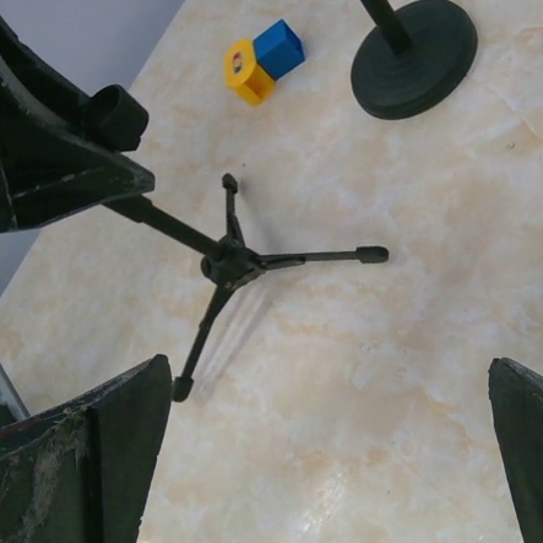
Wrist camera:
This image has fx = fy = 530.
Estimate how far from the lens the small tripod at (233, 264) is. 40.8 centimetres
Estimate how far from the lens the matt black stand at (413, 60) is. 42.2 centimetres
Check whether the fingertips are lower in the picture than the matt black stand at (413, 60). yes
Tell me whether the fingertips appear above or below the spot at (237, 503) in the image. above
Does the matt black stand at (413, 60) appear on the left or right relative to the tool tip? right
